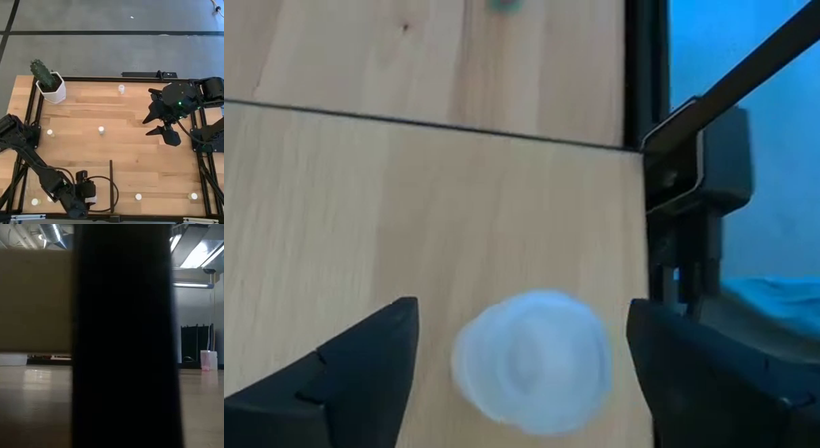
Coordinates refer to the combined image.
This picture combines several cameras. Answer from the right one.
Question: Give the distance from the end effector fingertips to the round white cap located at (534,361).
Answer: 1.5 centimetres

